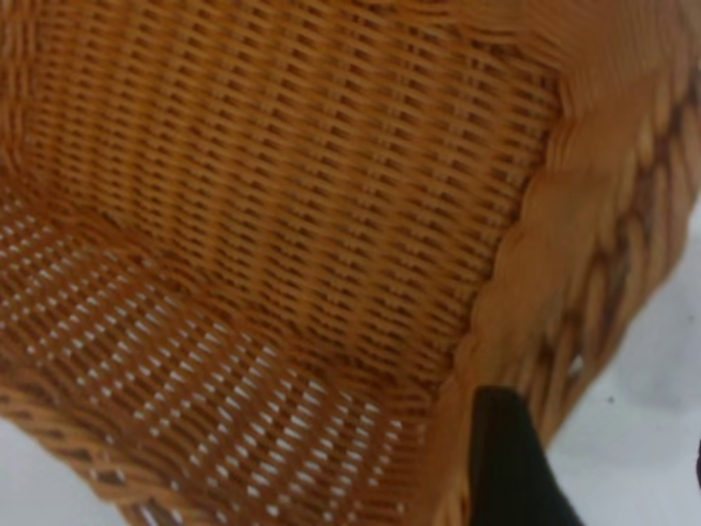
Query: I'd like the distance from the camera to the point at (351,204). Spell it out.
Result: twenty-four centimetres
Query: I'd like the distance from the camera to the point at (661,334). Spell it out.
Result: twenty-one centimetres
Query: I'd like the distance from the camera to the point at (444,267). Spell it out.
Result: twenty-three centimetres
